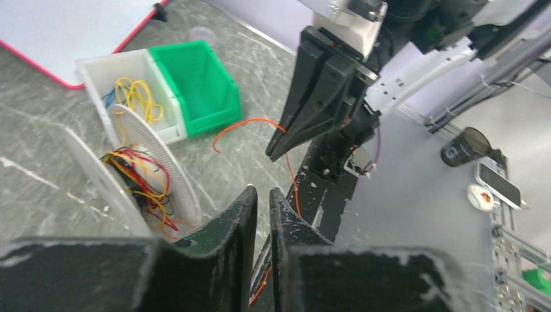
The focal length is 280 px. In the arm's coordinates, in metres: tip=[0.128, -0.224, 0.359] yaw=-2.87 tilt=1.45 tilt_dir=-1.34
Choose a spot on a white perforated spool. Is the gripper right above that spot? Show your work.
White perforated spool: pixel (142, 136)
Spot straight below the gripper: (197, 282)
Offset right in the image ≈ -0.103 m
Offset up in the image ≈ 0.140 m
Image right, in the arm's axes = (cos(yaw), sin(yaw)) = (cos(-2.87), sin(-2.87)) = (-0.963, -0.268)
Image up, in the arm's axes = (-sin(yaw), cos(yaw)) = (0.268, -0.963)
Move = offset right * image right + offset up * image up = -0.103 * (-0.963, -0.268) + 0.140 * (0.268, -0.963) = (0.137, -0.107) m
New position = tip + move = (0.128, -0.224) + (0.137, -0.107) = (0.265, -0.331) m
Distance to move = sqrt(0.137^2 + (-0.107)^2) = 0.174 m
Lined up (within 0.02 m)? 0.174 >= 0.02, so no
